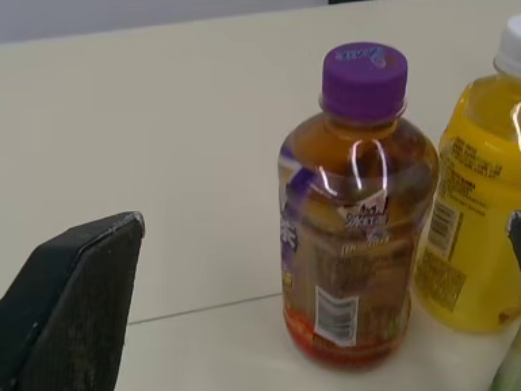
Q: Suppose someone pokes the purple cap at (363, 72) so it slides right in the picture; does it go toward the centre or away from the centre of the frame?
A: away from the centre
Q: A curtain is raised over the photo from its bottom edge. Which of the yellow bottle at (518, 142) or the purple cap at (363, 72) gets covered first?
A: the yellow bottle
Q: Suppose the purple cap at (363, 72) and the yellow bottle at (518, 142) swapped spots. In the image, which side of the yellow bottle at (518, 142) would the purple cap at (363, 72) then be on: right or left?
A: right
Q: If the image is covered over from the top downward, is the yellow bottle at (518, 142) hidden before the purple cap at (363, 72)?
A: no
